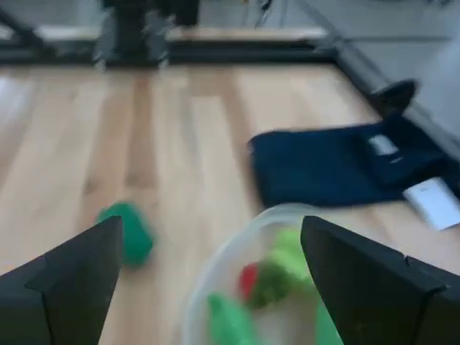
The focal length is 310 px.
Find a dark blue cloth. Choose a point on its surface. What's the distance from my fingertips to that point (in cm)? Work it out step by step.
Where the fingertips would meet: at (214, 227), depth ≈ 10.9 cm
Dark blue cloth: at (318, 168), depth ≈ 35.2 cm
Ahead = object depth - fingertip depth = 35.2 - 10.9 = 24.3 cm
Right of the fingertips ≈ 14.2 cm
Down from the fingertips ≈ -2.6 cm
Straight-line distance = sqrt(ahead^2 + right^2 + down^2) = sqrt(24.3^2 + 14.2^2 + (-2.6)^2) = 28.3 cm
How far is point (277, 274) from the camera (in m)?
0.233
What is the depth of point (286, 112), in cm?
45.6
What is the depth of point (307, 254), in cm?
10.2
